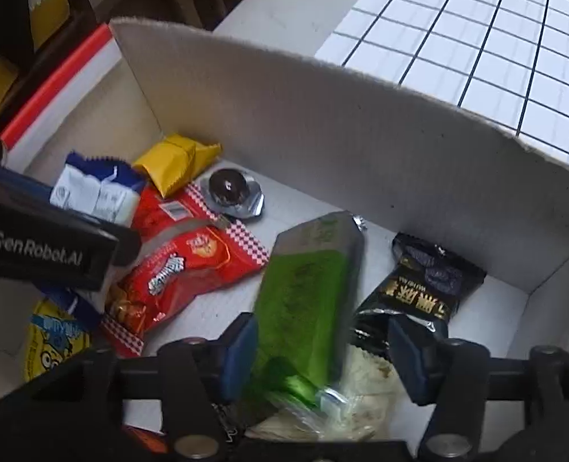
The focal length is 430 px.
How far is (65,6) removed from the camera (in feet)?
4.710

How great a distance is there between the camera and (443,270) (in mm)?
208

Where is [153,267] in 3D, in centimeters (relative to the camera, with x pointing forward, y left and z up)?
(21.4, 6.8, -1.9)

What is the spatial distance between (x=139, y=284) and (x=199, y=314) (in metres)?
0.047

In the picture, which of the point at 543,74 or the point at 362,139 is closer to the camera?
the point at 362,139

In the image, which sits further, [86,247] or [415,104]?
[415,104]

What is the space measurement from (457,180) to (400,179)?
0.031 m

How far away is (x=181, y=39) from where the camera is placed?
0.203 meters

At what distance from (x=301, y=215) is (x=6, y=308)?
0.202 meters

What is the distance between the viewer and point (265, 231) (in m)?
0.260

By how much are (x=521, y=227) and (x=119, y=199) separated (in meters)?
0.188

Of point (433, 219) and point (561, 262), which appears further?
point (433, 219)

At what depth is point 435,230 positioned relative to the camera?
0.718 ft

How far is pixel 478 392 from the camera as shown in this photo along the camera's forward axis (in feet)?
0.230

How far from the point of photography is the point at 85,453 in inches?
2.08

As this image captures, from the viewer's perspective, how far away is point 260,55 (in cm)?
18.4

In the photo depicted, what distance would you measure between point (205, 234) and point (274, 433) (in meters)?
0.116

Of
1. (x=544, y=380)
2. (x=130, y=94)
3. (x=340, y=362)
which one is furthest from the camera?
(x=130, y=94)

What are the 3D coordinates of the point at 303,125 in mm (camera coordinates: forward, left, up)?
(210, -9, 53)

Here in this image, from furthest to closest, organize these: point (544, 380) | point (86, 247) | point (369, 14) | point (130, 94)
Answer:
point (369, 14) > point (130, 94) > point (86, 247) > point (544, 380)

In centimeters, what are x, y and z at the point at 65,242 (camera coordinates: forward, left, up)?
(11.5, 6.5, -0.4)

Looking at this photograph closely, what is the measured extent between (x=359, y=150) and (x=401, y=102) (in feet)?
0.145

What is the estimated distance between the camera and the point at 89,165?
0.205m
